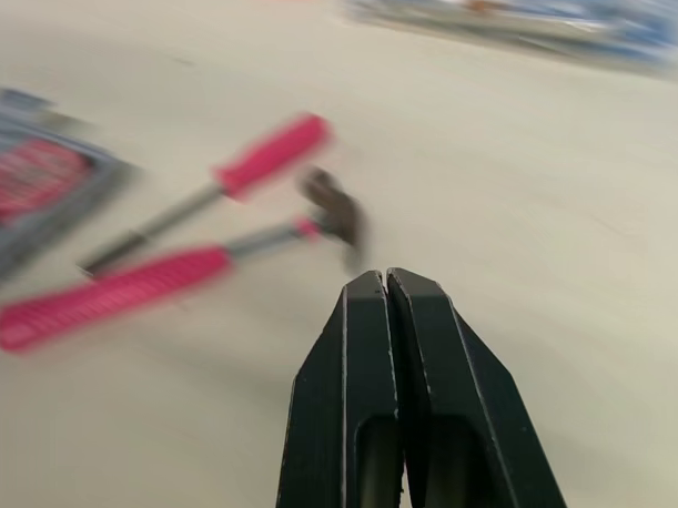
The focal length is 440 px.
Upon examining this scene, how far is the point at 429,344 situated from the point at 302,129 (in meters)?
0.256

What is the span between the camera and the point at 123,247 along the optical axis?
0.741 feet

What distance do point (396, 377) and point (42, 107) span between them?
0.377 m

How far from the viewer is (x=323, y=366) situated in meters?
0.065

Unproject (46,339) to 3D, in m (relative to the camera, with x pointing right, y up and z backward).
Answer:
(-0.130, -0.038, -0.190)

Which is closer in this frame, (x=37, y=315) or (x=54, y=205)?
(x=37, y=315)

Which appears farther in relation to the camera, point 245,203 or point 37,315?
point 245,203

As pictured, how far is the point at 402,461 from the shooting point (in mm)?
61

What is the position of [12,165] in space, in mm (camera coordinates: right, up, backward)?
(-198, 53, -262)

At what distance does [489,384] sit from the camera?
0.203 ft

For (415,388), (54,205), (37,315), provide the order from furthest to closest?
(54,205), (37,315), (415,388)

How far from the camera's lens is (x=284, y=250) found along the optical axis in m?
0.232

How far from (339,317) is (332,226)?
0.173 metres

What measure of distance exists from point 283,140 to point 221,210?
68 mm

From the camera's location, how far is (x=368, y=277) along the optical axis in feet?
0.287

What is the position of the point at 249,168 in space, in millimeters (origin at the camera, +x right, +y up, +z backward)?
(-56, 54, -272)

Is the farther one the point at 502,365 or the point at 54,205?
the point at 54,205

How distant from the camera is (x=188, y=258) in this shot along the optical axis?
216mm

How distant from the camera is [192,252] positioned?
22.1cm

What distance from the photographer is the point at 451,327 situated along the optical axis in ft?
0.226

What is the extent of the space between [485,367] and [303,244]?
0.177 meters

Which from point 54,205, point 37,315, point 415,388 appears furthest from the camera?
point 54,205

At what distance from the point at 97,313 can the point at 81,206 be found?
0.078 meters
